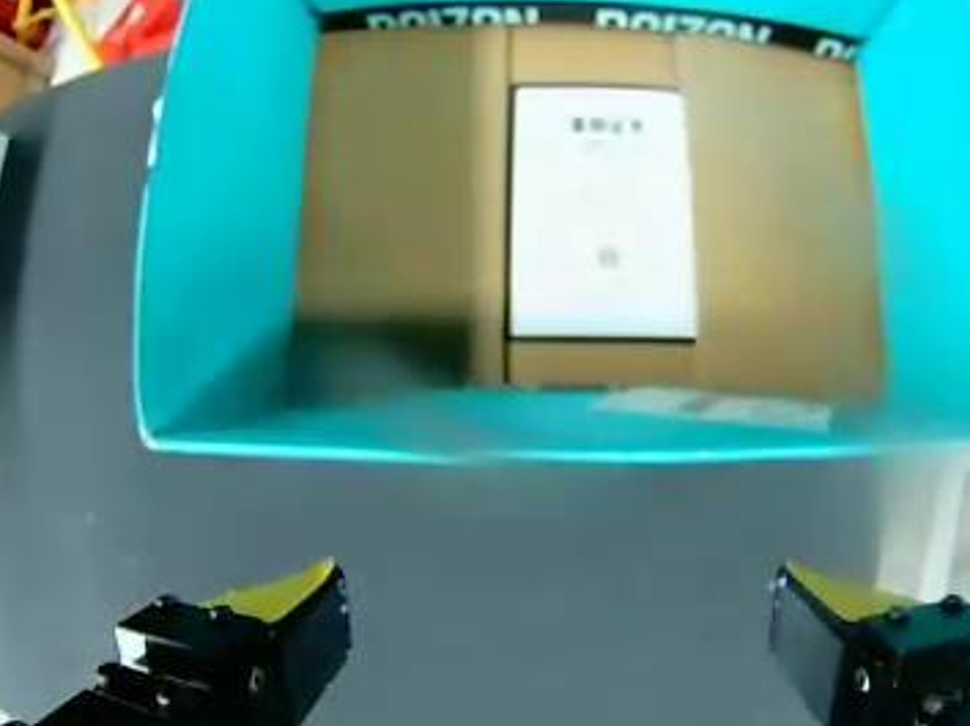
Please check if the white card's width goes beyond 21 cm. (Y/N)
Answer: N
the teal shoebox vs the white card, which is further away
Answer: The white card
